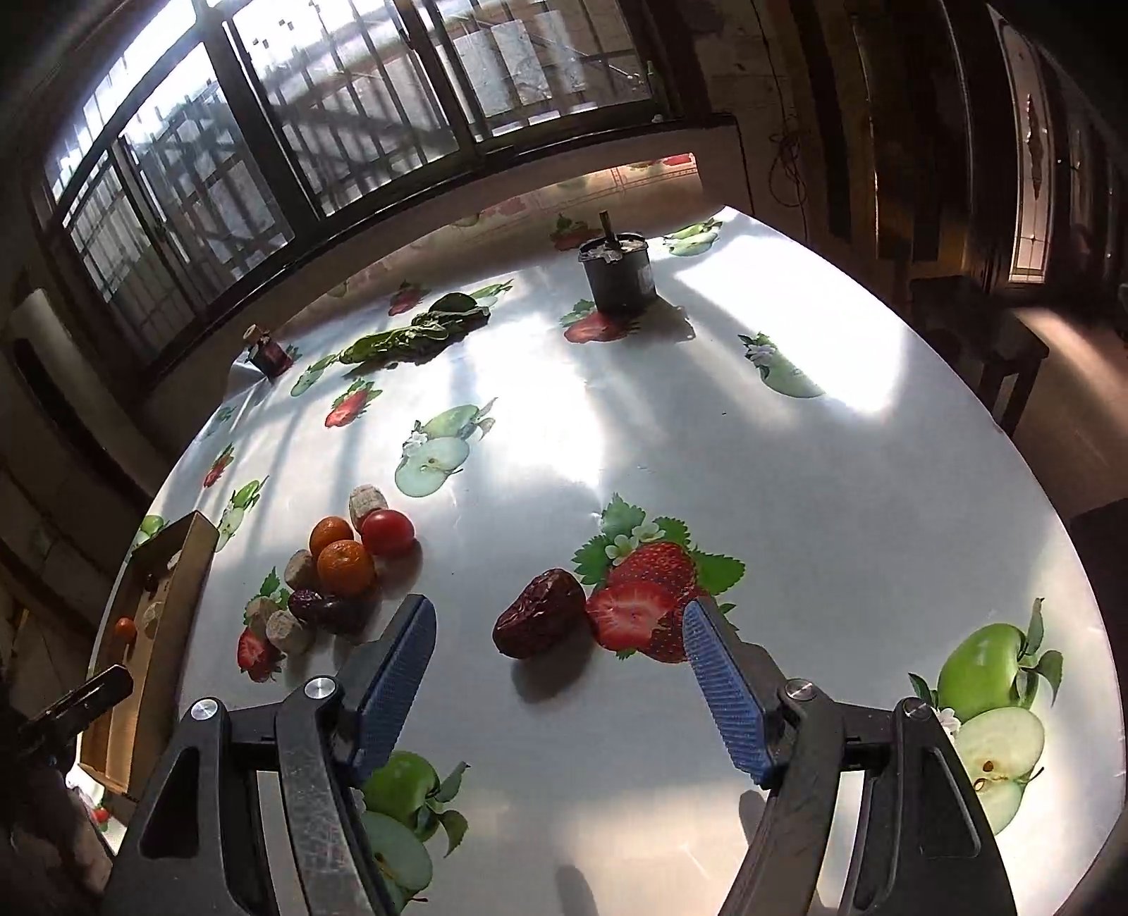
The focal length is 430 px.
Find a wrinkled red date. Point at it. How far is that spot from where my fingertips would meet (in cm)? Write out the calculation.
Where the fingertips would meet: at (560, 605), depth ≈ 12.9 cm
Wrinkled red date: at (546, 611), depth ≈ 17.2 cm
Ahead = object depth - fingertip depth = 17.2 - 12.9 = 4.3 cm
Right of the fingertips ≈ -0.5 cm
Down from the fingertips ≈ 1.5 cm
Distance = √(ahead² + right² + down²) = √(4.3² + (-0.5)² + 1.5²) = 4.6 cm
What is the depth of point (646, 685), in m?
0.16
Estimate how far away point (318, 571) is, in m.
0.23
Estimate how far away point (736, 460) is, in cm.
22.0
